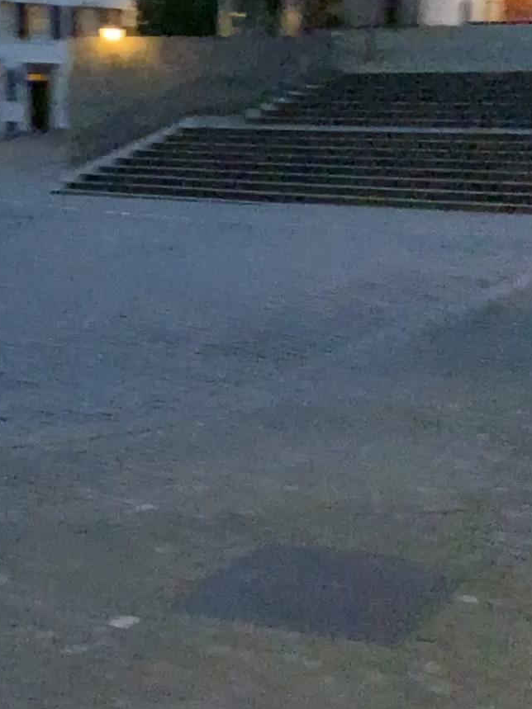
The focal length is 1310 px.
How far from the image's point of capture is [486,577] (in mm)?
4540

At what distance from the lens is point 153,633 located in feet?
13.4

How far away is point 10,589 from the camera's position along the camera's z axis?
4487 mm

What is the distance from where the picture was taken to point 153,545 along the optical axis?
4926 mm
